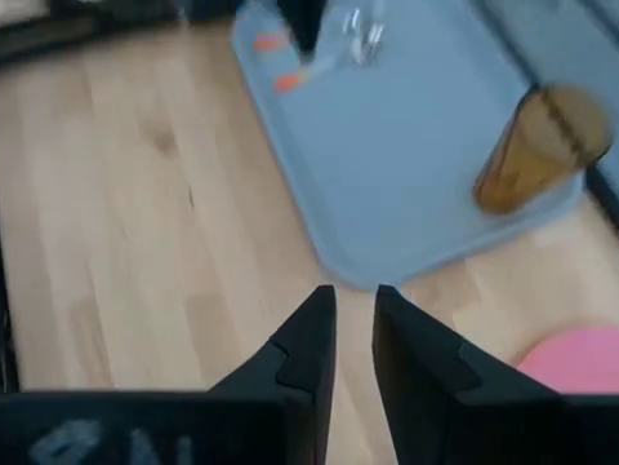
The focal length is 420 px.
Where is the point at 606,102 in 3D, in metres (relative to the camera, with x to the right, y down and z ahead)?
(1.124, -0.490, 1.546)

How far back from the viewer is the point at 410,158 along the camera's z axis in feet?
1.811

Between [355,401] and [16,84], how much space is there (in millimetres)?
631

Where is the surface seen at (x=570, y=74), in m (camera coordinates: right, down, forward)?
(1.014, -0.613, 1.593)

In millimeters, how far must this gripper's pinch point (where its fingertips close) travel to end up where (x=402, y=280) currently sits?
387

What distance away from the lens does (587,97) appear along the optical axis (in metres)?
0.397

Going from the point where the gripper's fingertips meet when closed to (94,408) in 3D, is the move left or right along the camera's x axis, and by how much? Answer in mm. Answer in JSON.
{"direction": "left", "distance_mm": 31}

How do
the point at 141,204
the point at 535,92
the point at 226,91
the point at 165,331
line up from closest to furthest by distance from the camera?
1. the point at 535,92
2. the point at 165,331
3. the point at 141,204
4. the point at 226,91

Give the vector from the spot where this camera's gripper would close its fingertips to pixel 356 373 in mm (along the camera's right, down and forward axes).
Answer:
(39, 136, 351)

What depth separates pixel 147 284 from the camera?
50.0 cm

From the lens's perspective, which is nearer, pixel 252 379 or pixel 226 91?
pixel 252 379

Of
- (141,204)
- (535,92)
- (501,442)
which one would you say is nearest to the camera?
(501,442)

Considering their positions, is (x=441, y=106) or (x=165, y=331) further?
(x=441, y=106)

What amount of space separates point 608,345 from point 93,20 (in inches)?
31.82

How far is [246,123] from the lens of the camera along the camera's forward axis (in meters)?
0.576

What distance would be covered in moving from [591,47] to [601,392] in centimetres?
170.6

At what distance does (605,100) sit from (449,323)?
5.132 feet

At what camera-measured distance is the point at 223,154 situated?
560mm

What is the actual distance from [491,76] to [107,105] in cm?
54.6

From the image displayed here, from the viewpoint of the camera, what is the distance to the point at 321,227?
51.0 cm

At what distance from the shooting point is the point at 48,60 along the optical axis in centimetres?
62.1

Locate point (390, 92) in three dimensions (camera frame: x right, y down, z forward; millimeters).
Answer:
(114, -197, 589)

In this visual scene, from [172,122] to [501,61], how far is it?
18.44 inches

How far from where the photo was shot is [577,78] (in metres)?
1.586

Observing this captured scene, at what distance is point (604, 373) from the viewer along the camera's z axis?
1.483 ft

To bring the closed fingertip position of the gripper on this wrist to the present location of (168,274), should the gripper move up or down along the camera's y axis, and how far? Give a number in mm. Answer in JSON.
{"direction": "down", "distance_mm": 31}

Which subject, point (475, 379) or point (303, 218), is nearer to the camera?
point (475, 379)
